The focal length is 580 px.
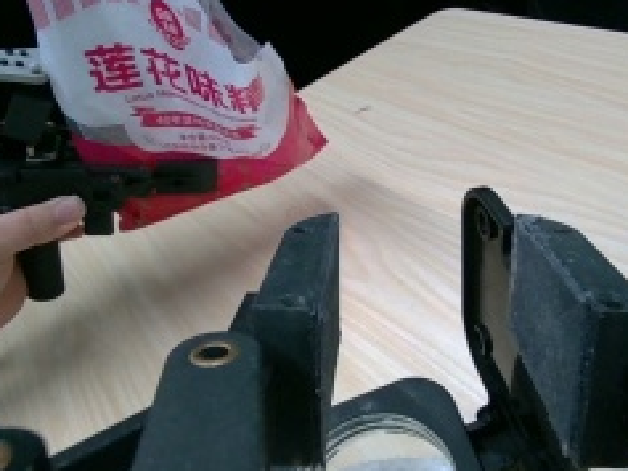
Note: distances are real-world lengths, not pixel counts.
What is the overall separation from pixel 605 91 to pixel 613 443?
44.8 centimetres

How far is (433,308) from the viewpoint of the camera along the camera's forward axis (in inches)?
13.36

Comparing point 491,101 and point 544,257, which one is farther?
point 491,101

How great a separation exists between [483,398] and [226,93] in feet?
0.726

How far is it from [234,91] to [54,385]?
0.765ft

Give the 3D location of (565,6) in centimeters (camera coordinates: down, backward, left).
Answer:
(-61.2, -145.4, -67.0)

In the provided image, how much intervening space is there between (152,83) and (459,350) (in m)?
0.223

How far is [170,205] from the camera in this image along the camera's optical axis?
392 millimetres

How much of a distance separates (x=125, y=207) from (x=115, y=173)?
29 mm

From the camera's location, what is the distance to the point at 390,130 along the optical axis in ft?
1.677

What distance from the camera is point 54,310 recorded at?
474 mm

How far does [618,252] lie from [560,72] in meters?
0.236

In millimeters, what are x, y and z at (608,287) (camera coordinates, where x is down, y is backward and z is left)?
(7, -73, -39)

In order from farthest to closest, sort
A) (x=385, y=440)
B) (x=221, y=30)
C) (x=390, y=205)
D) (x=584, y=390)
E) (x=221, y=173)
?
(x=390, y=205)
(x=221, y=173)
(x=221, y=30)
(x=385, y=440)
(x=584, y=390)

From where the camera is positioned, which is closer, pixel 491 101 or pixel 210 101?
pixel 210 101

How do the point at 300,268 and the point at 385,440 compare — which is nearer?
the point at 300,268

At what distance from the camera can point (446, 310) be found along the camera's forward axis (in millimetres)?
335

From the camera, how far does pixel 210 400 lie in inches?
2.47

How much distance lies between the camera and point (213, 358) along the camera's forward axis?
0.234 ft

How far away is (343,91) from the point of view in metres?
0.606

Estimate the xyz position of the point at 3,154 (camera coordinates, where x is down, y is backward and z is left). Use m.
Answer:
(-0.046, -0.344, 0.174)

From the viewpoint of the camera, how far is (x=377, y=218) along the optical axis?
0.424 m

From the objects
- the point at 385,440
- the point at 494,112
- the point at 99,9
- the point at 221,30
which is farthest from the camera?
the point at 494,112
